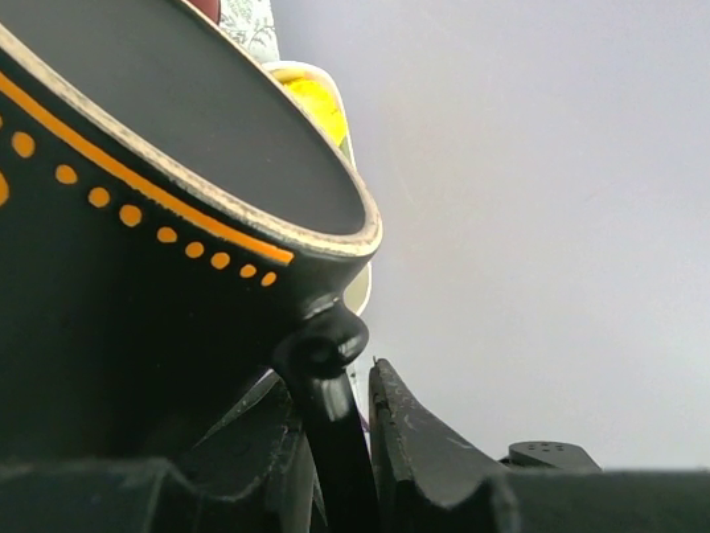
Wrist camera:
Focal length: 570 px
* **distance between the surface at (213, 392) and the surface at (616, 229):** 0.757 m
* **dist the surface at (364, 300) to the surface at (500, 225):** 0.228 m
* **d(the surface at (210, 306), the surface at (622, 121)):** 0.752 m
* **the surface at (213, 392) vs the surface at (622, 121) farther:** the surface at (622, 121)
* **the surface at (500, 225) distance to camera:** 0.809 m
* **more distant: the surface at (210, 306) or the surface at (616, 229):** the surface at (616, 229)
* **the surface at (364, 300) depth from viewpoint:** 0.867 m
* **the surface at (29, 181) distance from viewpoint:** 0.075 m
